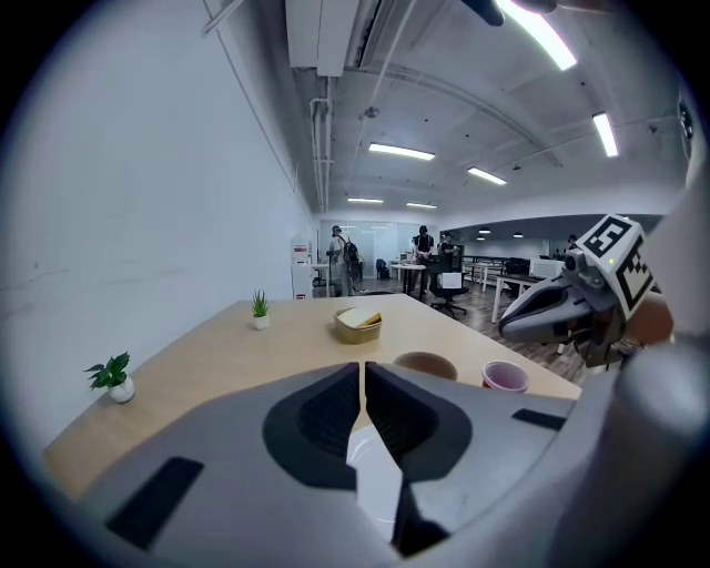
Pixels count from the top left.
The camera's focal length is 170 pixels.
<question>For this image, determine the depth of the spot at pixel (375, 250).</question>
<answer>5231 millimeters</answer>
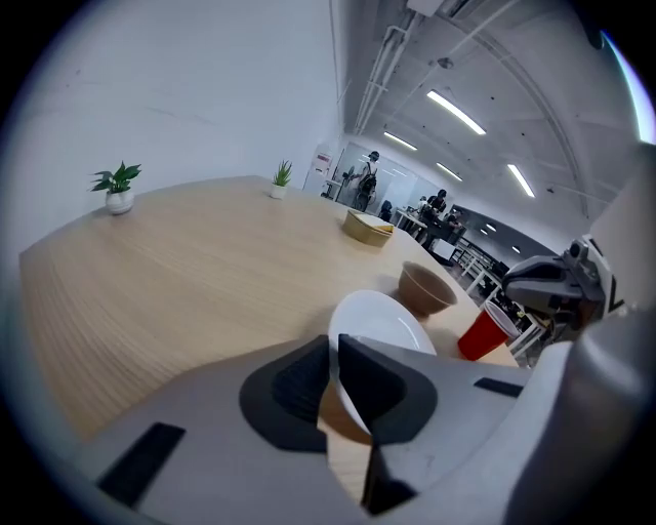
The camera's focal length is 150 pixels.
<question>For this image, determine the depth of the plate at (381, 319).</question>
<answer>167 millimeters</answer>
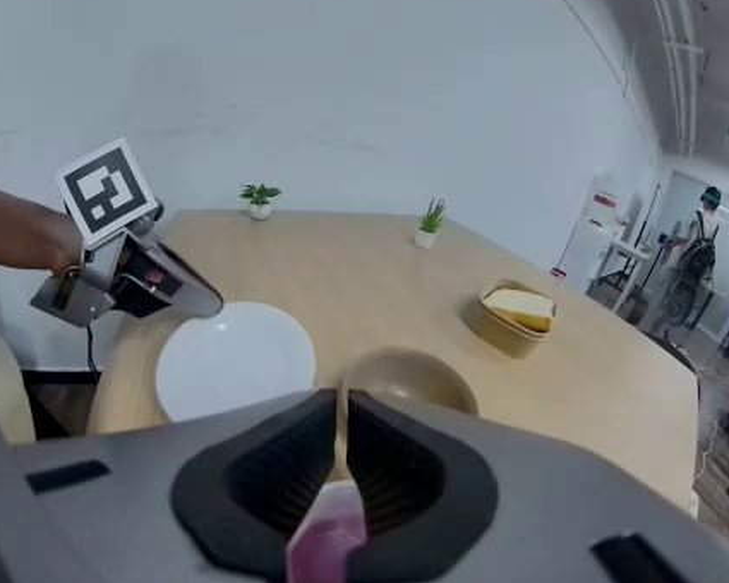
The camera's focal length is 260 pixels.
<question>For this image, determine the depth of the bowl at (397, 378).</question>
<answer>266 millimeters</answer>
